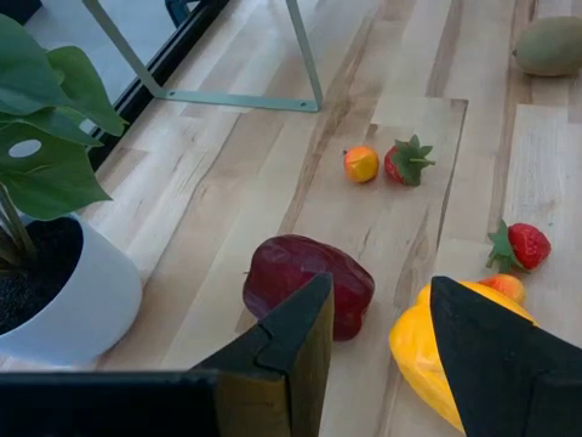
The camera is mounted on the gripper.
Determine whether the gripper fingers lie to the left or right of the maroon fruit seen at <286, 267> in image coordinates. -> right
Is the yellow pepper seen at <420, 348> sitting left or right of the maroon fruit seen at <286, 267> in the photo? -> right
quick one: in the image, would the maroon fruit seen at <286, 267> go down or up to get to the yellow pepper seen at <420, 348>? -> down
